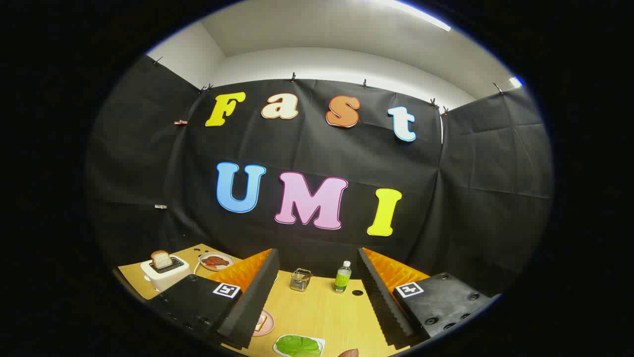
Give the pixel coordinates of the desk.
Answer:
(322,307)

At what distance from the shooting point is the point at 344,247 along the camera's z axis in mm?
803

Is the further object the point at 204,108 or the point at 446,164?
the point at 204,108

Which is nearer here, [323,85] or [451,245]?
[451,245]

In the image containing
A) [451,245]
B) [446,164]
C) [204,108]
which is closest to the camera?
[451,245]

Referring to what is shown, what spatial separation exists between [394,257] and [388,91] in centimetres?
119.8

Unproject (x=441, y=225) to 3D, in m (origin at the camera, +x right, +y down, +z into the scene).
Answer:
(0.707, 0.277, 0.739)

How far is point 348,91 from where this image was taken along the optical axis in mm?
837

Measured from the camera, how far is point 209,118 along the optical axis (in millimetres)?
846

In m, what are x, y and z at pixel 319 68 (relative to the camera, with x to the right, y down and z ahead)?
(-0.019, -0.975, 0.886)

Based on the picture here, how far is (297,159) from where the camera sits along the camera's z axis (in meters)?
0.818

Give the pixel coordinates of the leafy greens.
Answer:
(298, 345)

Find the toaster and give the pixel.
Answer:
(166, 272)

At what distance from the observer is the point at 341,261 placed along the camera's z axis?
2.626 feet

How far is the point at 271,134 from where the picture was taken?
830 mm

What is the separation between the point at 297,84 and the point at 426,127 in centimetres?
88.2

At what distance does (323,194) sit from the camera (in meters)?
0.808

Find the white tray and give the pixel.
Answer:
[319, 342]

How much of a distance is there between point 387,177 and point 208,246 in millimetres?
1251

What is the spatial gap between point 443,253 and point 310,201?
0.864 meters

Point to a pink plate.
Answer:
(267, 324)

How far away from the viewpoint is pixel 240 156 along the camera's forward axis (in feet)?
2.729
